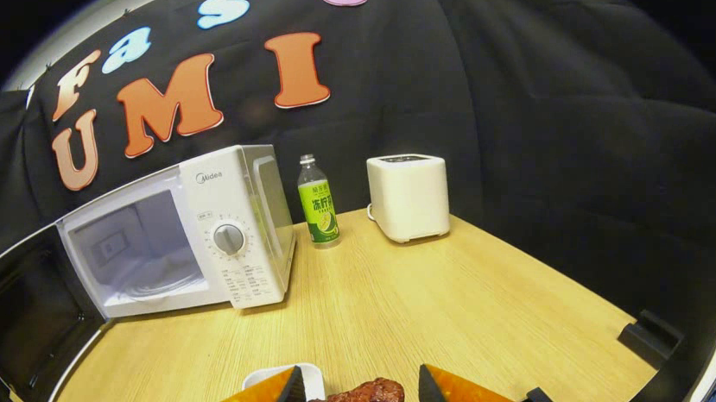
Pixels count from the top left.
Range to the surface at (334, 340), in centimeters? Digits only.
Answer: 25.5
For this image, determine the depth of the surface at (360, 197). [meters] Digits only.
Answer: 0.788
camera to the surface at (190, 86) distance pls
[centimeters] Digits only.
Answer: 60.8
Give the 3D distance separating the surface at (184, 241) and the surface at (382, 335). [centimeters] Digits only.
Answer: 49.3
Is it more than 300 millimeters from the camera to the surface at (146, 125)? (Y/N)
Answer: Y.
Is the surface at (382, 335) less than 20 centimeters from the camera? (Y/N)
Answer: N.
